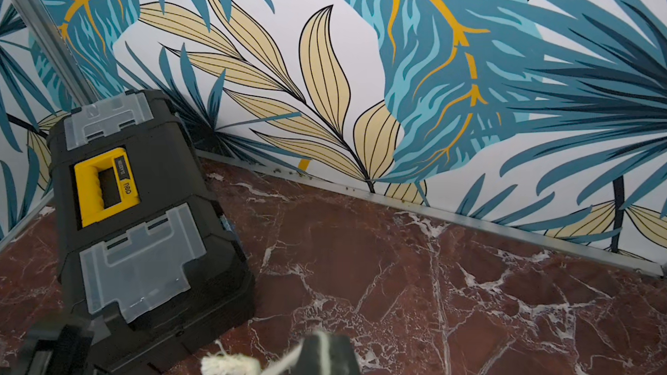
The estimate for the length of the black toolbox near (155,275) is 16.3 inches.
